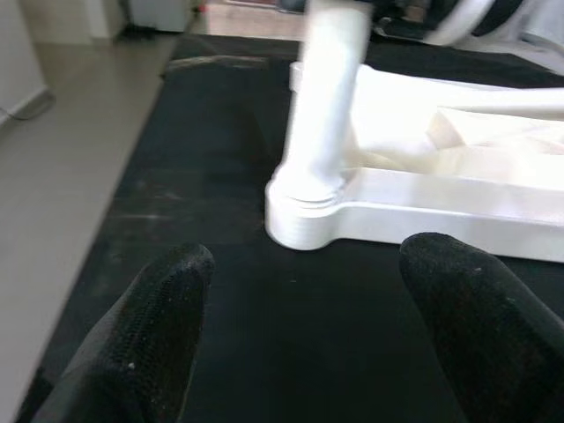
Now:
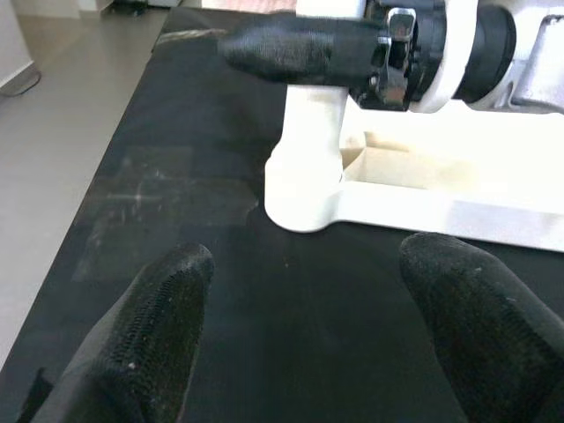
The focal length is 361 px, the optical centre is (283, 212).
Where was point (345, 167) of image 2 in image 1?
[345, 186]
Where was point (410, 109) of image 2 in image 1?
moved
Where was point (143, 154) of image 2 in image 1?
[156, 176]
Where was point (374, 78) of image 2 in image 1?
moved
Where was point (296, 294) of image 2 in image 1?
[300, 307]
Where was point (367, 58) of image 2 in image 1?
moved
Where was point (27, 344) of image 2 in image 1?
[52, 353]
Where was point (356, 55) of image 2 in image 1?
moved
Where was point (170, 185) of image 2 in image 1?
[181, 205]
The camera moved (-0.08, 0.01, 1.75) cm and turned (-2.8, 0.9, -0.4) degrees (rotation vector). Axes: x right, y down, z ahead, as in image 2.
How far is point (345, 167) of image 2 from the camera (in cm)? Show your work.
Same point in image 1: (345, 186)
Lens distortion: small
Corrected for the turn = (345, 186) rotated by (2.8, -0.9, 0.4) degrees = (340, 169)
Shift in x = 340 − 345 = -5 px, too small to triangulate
Depth ≈ 27.0 cm
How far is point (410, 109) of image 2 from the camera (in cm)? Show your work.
Same point in image 1: it moved, so can't triangulate
Depth ≈ 19.1 cm
